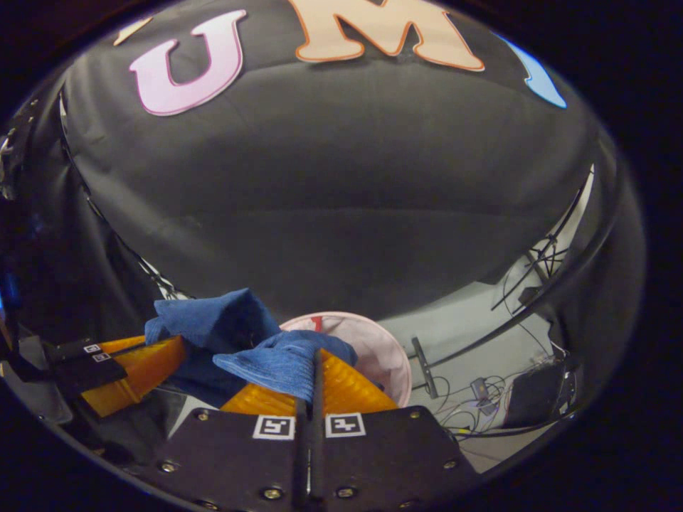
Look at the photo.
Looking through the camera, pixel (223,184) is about 40 cm away.
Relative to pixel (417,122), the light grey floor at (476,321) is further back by 63 cm.
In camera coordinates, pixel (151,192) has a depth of 38 cm.
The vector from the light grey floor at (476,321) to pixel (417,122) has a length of 103 cm.
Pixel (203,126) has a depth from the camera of 31 cm.
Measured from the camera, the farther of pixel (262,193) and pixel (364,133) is pixel (262,193).
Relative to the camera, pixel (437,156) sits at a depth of 36 cm.
